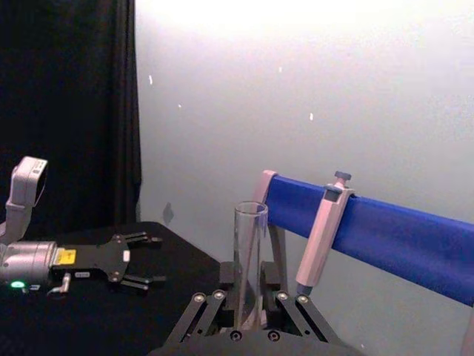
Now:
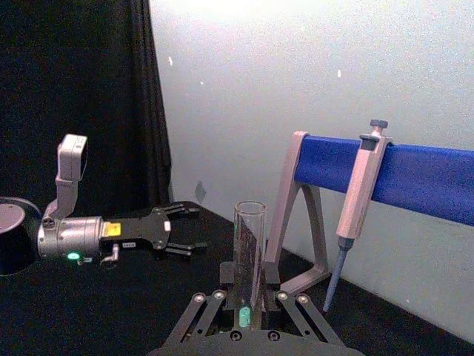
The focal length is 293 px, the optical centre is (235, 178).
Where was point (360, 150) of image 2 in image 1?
[323, 199]
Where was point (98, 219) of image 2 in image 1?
[51, 244]
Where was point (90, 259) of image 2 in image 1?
[38, 286]
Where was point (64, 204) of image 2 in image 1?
[13, 229]
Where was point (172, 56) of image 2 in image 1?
[152, 75]
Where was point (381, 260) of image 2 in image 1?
[339, 302]
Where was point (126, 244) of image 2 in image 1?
[79, 273]
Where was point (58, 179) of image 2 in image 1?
[9, 203]
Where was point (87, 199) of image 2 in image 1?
[47, 211]
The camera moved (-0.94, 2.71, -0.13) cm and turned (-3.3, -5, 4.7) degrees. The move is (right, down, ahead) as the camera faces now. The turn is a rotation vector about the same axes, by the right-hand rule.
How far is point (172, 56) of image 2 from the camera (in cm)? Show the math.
Match in image 1: (152, 75)
Lens distortion: small
Corrected for the turn = (152, 75) rotated by (3.3, 5, -4.7) degrees = (169, 64)
Shift in y = 64 − 56 = 8 px, too small to triangulate
Estimated depth ≈ 91.3 cm
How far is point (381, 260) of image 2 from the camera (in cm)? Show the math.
Match in image 1: (339, 302)
Lens distortion: small
Corrected for the turn = (339, 302) rotated by (3.3, 5, -4.7) degrees = (376, 277)
Shift in y = 277 − 260 = 17 px
Pixels from centre = 277 − 178 = 99 px
Depth = (focal length × move down − pixels from centre × move ahead) / shift = (293 × 2.71 − 99 × (-0.13)) / 17 = (794.03 − (-12.87)) / 17 = 806.9 / 17 = 47.5 cm
